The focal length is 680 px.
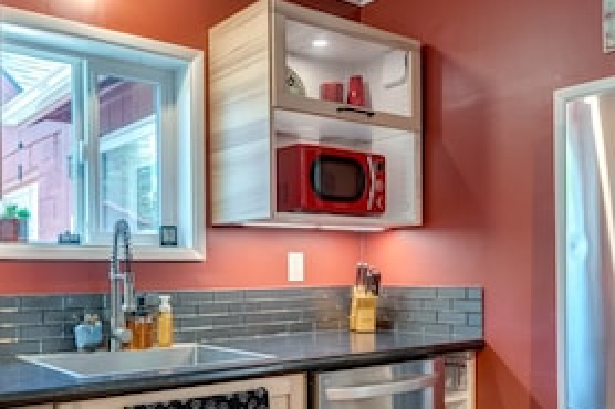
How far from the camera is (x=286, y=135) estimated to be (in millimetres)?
2933

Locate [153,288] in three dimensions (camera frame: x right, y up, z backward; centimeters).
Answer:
(-59, -33, -255)

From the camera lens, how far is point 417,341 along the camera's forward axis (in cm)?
260

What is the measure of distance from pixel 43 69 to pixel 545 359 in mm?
2163

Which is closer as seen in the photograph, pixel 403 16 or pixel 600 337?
pixel 600 337

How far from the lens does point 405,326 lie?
9.91 feet

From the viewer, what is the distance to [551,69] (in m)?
2.58

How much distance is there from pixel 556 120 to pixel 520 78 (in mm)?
266

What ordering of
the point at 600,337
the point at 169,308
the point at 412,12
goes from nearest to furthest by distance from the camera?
1. the point at 600,337
2. the point at 169,308
3. the point at 412,12

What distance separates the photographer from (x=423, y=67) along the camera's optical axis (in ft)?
10.0

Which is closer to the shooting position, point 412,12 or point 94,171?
point 94,171

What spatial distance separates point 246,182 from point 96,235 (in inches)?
23.9

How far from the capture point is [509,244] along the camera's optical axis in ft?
8.64

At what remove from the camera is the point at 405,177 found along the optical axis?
3011mm

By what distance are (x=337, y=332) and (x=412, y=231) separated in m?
0.56

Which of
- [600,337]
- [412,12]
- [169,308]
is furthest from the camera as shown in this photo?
[412,12]

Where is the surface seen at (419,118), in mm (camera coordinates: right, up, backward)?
(470, 351, -2977)

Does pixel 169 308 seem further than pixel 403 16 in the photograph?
No

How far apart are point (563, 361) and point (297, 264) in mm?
1188

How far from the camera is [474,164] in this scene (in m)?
2.81

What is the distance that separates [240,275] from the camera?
2.83 metres

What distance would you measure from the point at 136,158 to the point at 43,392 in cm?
135

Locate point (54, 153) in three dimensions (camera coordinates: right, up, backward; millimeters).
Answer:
(-970, 184, -2602)
